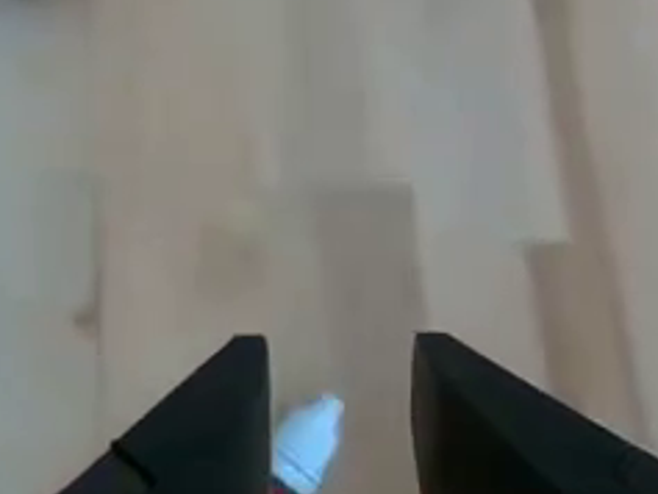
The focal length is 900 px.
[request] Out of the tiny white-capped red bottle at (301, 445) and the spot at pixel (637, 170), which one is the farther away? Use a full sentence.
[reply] Of the tiny white-capped red bottle at (301, 445) and the spot at pixel (637, 170), the one sitting further away is the spot at pixel (637, 170).
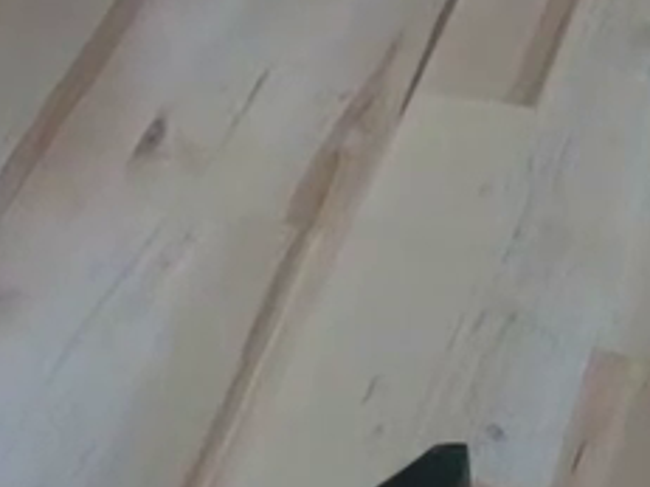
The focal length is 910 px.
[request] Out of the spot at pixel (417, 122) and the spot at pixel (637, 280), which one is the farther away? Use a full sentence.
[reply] Of the spot at pixel (417, 122) and the spot at pixel (637, 280), the one sitting further away is the spot at pixel (417, 122).
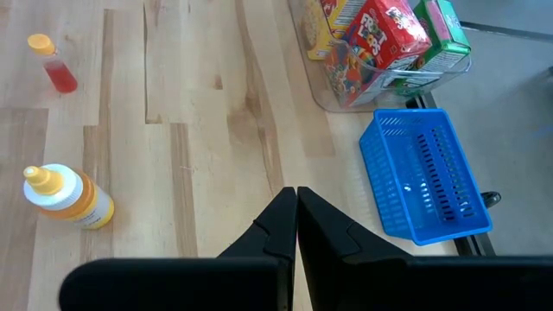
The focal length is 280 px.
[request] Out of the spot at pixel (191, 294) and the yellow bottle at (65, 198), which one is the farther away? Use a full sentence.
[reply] Of the spot at pixel (191, 294) and the yellow bottle at (65, 198), the one sitting further away is the yellow bottle at (65, 198).
